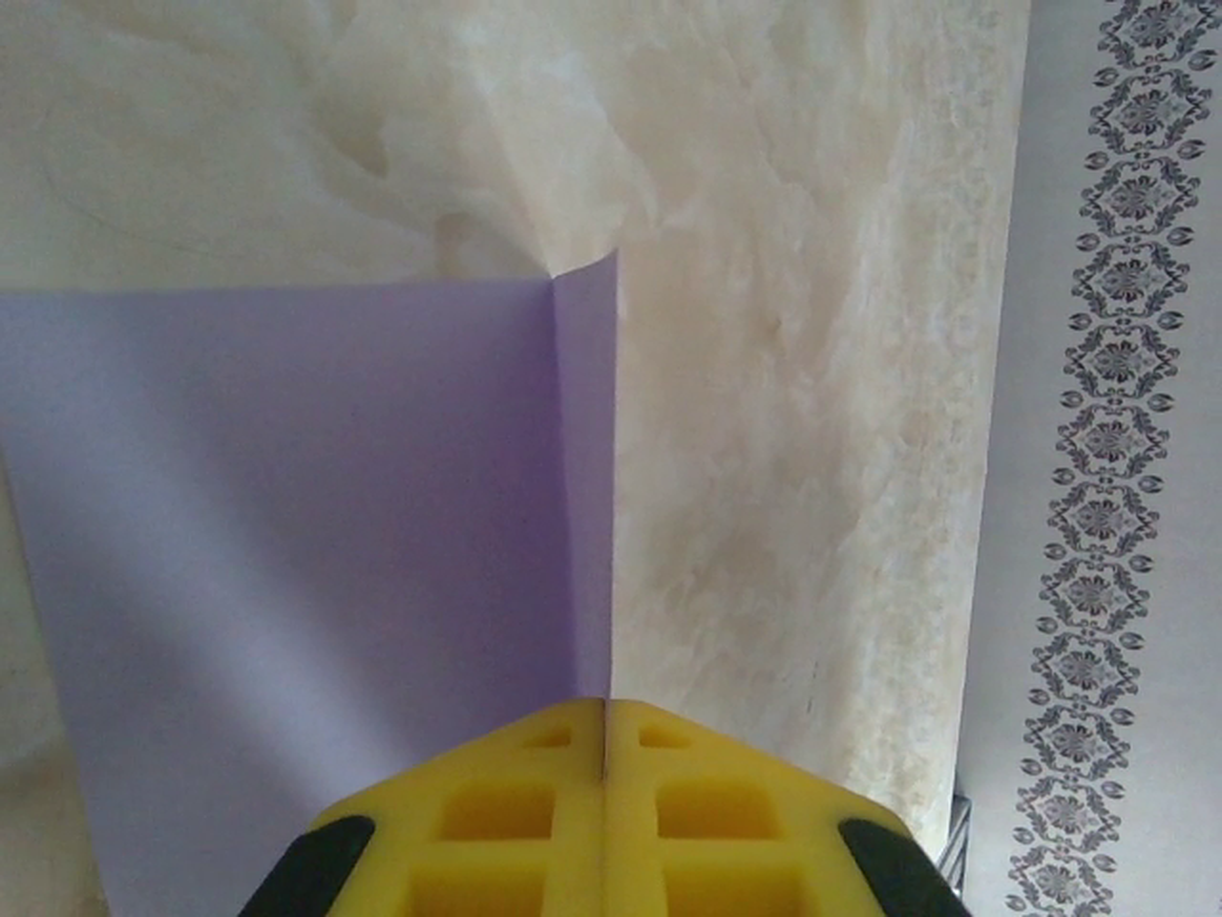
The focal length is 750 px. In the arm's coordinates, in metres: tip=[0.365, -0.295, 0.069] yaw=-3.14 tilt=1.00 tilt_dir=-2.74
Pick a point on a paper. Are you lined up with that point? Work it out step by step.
Paper: at (302, 505)
Where the gripper would land if it went straight down: (346, 650)
Gap right in the image ≈ -0.007 m
Gap up in the image ≈ 0.025 m
Image right, in the arm's axes = (cos(yaw), sin(yaw)) = (cos(-3.14), sin(-3.14)) = (-1.000, -0.002)
Image up, in the arm's axes = (-sin(yaw), cos(yaw)) = (0.002, -1.000)
Move = gap right × image right + gap up × image up = -0.007 × (-1.000, -0.002) + 0.025 × (0.002, -1.000) = (0.007, -0.025) m
Target = tip + move = (0.365, -0.295) + (0.007, -0.025) = (0.372, -0.320) m
Distance to move = √(0.007² + (-0.025)²) = 0.026 m
Lined up (within 0.02 m)? 0.026 ≥ 0.02, so no
